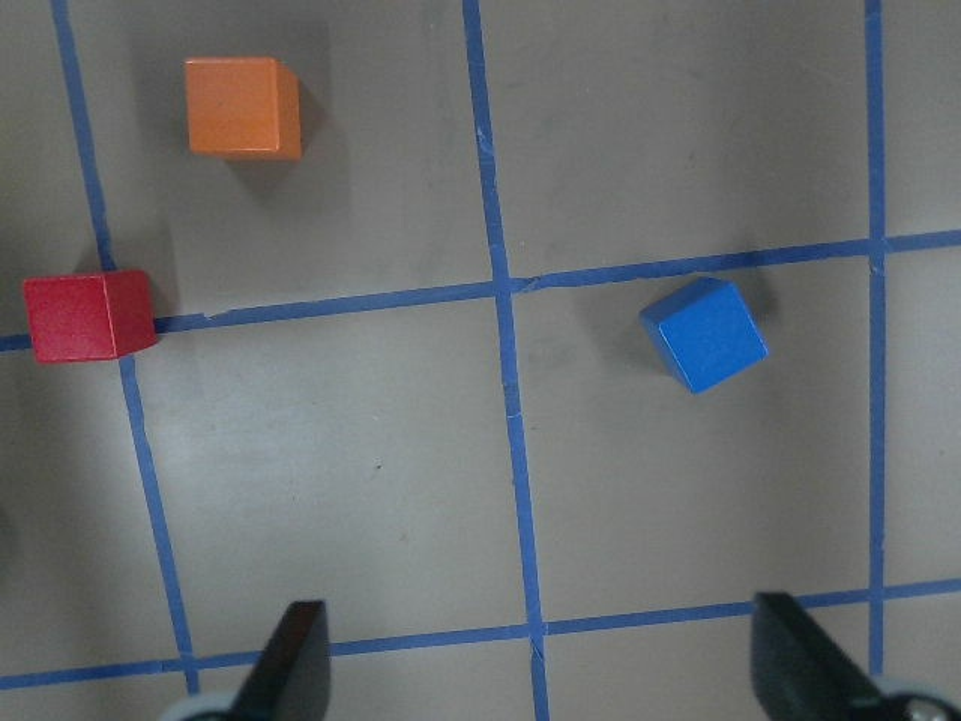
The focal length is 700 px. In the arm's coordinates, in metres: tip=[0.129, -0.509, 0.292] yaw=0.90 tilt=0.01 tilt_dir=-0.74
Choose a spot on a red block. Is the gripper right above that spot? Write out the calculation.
Red block: at (95, 316)
Going straight down, the gripper lands at: (503, 393)
Gap right in the picture ≈ -0.232 m
Gap up in the picture ≈ 0.059 m
Picture right, in the arm's axes = (cos(yaw), sin(yaw)) = (cos(0.90), sin(0.90)) = (0.622, 0.783)
Picture up, in the arm's axes = (-sin(yaw), cos(yaw)) = (-0.783, 0.622)
Move = gap right × picture right + gap up × picture up = -0.232 × (0.622, 0.783) + 0.059 × (-0.783, 0.622) = (-0.191, -0.145) m
Target = tip + move = (0.129, -0.509) + (-0.191, -0.145) = (-0.062, -0.654) m
Length of the move = √((-0.191)² + (-0.145)²) = 0.240 m
Lined up (within 0.02 m)? 0.240 ≥ 0.02, so no
